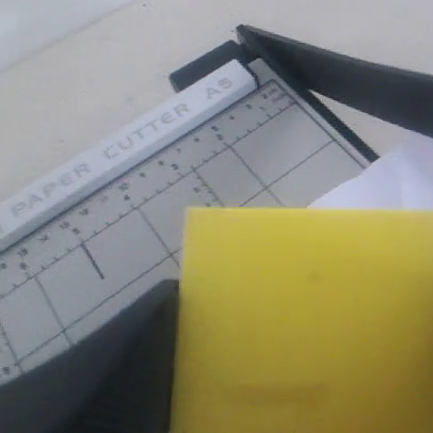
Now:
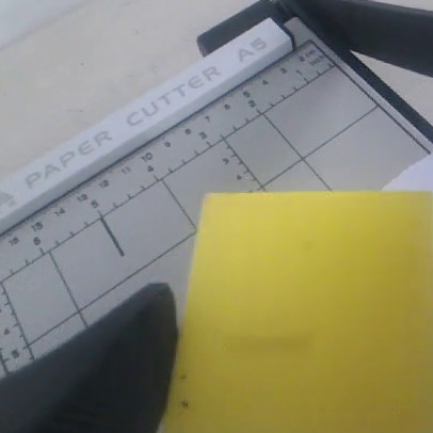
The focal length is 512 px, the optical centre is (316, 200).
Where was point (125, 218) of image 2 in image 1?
[104, 243]
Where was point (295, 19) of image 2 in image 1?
[259, 60]
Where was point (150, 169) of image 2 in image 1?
[127, 198]
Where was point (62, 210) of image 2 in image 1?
[46, 237]
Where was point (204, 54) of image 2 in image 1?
[176, 91]
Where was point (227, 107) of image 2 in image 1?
[197, 140]
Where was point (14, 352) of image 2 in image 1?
[5, 369]
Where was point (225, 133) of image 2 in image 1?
[195, 165]
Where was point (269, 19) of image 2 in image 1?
[234, 60]
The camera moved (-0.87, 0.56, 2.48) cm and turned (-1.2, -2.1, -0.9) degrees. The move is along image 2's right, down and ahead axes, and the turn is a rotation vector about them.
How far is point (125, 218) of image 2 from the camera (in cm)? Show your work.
Same point in image 1: (104, 243)
Lens distortion: small
With the camera's turn undone = (104, 243) rotated by (1.2, 2.1, 0.9) degrees = (125, 229)
Shift in y = 229 - 218 = 11 px
Pixels from centre = 229 - 200 = 29 px
Depth = (focal length · move down - pixels from centre · move ahead) / shift = (512 · 0.56 - 29 · 2.48) / 11 = (286.72 - 71.92) / 11 = 214.8 / 11 = 19.5 cm
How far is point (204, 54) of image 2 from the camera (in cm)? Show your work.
Same point in image 1: (176, 91)
Lens distortion: small
With the camera's turn undone = (176, 91) rotated by (1.2, 2.1, 0.9) degrees = (197, 79)
Shift in y = 79 - 54 = 25 px
Pixels from centre = 79 - 200 = -121 px
Depth = (focal length · move down - pixels from centre · move ahead) / shift = (512 · 0.56 - (-121) · 2.48) / 25 = (286.72 - (-300.08)) / 25 = 586.8 / 25 = 23.5 cm
